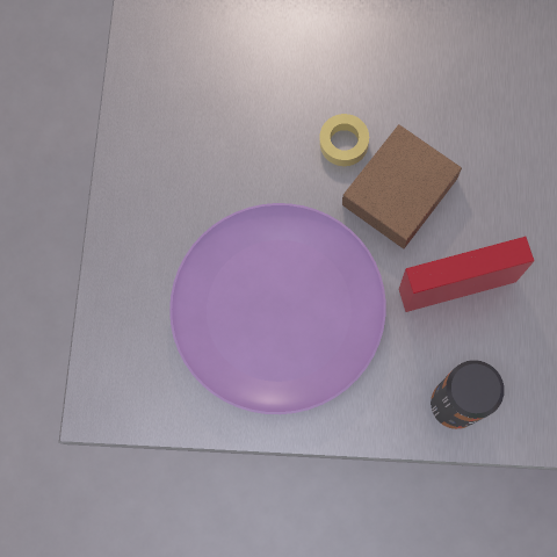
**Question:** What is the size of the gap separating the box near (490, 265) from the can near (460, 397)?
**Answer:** 8 cm

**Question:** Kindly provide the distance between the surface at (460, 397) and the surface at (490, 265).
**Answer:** 15 cm

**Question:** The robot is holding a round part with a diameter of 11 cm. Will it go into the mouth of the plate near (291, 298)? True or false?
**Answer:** True

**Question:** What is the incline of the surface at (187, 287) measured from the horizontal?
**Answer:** 28°

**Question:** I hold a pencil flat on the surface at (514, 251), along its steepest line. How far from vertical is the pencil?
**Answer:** 90°

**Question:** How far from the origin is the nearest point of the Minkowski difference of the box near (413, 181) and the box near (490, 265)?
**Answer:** 4 cm

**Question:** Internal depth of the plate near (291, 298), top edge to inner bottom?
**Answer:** 2 cm

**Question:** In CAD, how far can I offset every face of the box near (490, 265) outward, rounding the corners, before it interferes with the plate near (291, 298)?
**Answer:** 2 cm

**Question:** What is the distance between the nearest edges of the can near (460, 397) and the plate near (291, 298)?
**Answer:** 7 cm

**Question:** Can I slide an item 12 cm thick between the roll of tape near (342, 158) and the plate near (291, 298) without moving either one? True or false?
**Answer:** False

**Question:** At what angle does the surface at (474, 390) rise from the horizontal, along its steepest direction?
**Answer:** 0°

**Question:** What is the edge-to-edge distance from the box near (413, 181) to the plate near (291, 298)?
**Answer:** 2 cm

